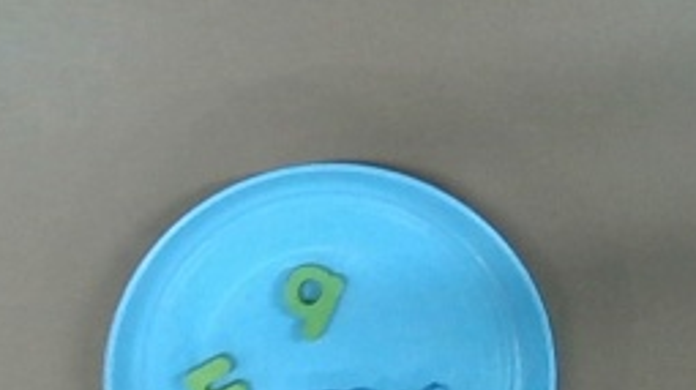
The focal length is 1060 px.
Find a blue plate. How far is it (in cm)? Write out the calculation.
Location: (334, 347)
Edge pixels: (105, 379), (555, 379)
Apparent size = 555 − 105 = 450 px
Actual size ≈ 20.1 cm
Distance = focal length × actual size / apparent size = 1060 × 20.1 / 450 = 47.3 cm
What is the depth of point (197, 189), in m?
0.483
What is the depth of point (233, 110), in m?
0.477
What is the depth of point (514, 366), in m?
0.482
